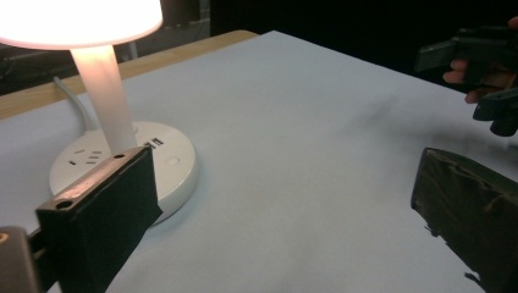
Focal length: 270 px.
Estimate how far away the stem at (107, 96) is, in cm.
17.5
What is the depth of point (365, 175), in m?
0.285
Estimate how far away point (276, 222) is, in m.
0.228
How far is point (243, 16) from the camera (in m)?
1.093
